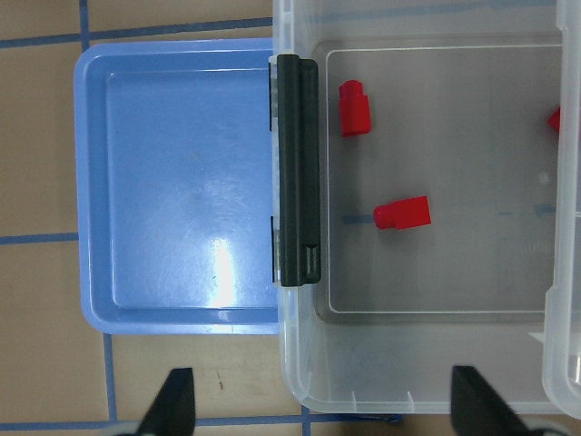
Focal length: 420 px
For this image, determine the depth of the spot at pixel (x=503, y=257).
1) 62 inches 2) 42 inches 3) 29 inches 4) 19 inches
4
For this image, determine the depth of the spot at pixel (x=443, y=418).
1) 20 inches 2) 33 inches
1
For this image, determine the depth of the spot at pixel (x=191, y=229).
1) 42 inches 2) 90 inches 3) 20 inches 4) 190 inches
3
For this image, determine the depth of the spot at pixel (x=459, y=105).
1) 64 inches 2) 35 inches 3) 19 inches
3
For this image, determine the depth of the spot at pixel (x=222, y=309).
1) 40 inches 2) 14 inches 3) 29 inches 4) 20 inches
4
